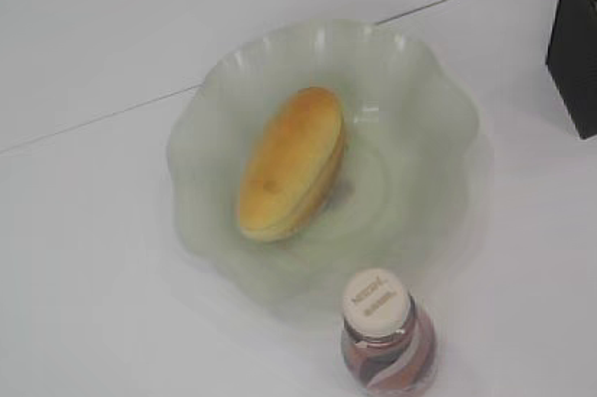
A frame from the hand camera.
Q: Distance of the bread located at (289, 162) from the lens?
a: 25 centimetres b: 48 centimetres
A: b
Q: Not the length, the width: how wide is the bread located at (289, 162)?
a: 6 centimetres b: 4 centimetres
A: a
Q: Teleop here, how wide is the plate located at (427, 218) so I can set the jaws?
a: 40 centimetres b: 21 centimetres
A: b
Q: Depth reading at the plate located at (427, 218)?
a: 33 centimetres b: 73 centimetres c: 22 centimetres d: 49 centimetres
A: d
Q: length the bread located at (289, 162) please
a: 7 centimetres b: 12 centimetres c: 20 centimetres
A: b
